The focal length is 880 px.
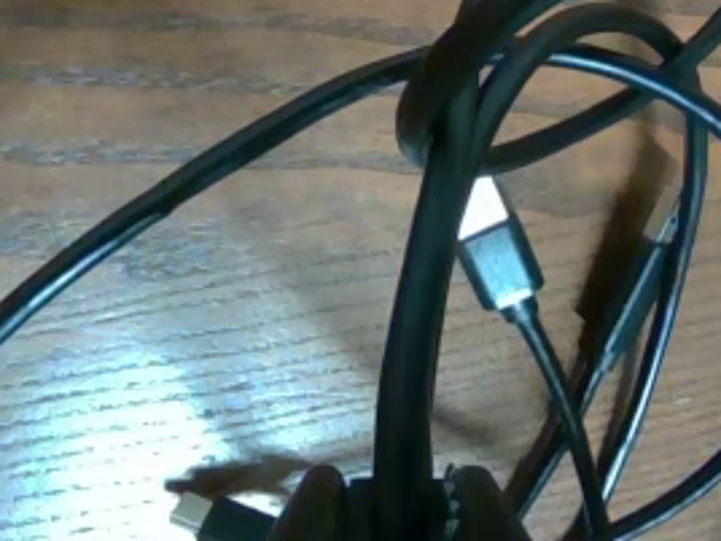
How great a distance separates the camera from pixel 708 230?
0.684 feet

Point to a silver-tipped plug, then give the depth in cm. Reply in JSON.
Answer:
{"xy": [501, 265], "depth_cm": 18.5}

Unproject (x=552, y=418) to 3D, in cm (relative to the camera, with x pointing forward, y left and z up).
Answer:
(20.8, -4.6, -3.5)

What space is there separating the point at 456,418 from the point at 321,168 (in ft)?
0.22

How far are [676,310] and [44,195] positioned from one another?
0.15 metres

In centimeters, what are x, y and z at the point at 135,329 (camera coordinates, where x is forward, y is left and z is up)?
(17.3, 4.3, -1.1)

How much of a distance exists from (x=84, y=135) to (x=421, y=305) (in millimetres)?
94

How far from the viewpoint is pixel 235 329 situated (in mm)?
179

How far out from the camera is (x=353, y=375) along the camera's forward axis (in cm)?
19.0

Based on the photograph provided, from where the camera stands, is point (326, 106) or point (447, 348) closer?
point (326, 106)

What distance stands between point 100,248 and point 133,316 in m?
0.02

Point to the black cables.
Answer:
[421, 300]

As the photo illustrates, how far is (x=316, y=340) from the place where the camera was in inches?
7.28

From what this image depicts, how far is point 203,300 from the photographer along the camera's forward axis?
0.17 metres

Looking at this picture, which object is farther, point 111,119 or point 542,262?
point 542,262

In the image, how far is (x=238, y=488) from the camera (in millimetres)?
188

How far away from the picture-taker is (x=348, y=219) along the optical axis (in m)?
0.18

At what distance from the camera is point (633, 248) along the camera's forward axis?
20.3 centimetres

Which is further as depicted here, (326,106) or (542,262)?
(542,262)
